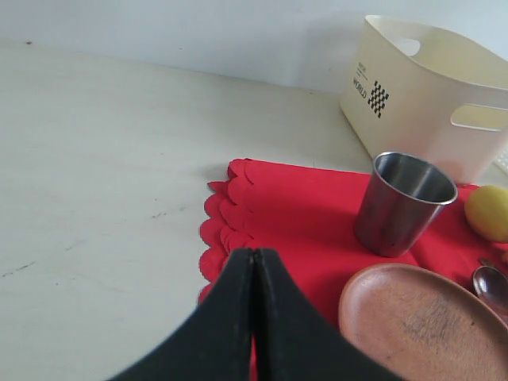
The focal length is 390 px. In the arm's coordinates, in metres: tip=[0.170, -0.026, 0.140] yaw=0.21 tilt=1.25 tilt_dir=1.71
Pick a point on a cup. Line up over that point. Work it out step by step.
Cup: pixel (403, 202)
Going straight down, the gripper lands: below the image
Gap right in the image ~ 0.148 m
Gap up in the image ~ 0.167 m
Image right, in the arm's axes = (cos(yaw), sin(yaw)) = (cos(0.21), sin(0.21)) = (0.978, 0.208)
Image up, in the arm's axes = (-sin(yaw), cos(yaw)) = (-0.208, 0.978)
Move = gap right * image right + gap up * image up = 0.148 * (0.978, 0.208) + 0.167 * (-0.208, 0.978) = (0.110, 0.194) m
New position = tip + move = (0.170, -0.026) + (0.110, 0.194) = (0.280, 0.168) m
Length of the move = sqrt(0.110**2 + 0.194**2) = 0.223 m
Lined up before the move (within 0.02 m)? 0.223 >= 0.02, so no
